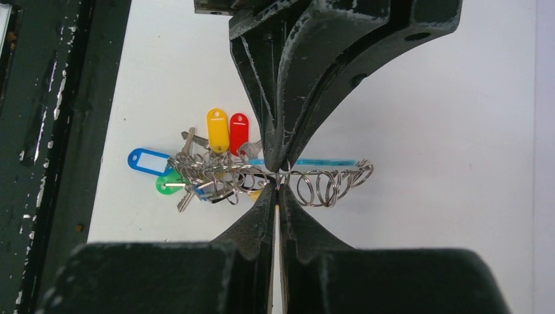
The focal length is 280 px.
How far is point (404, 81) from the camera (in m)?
0.421
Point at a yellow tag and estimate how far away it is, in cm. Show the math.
Pixel: (216, 118)
Opposite edges: (215, 108), (220, 152)
Size in pixels = √((220 − 215)² + (152 − 108)²) = 44 px
True size ≈ 5.0 cm
Depth = focal length × true size ÷ size in pixels = 280 × 5.0 ÷ 44 = 31.8 cm
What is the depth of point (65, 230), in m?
0.262
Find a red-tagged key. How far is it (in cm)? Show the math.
Pixel: (237, 121)
Opposite edges: (239, 113), (239, 146)
Size in pixels = 146 − 113 = 33 px
True size ≈ 3.9 cm
Depth = focal length × true size ÷ size in pixels = 280 × 3.9 ÷ 33 = 33.1 cm
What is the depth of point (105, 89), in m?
0.280
